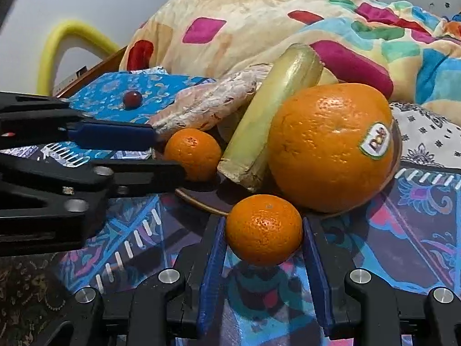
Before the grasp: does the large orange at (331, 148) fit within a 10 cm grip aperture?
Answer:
Yes.
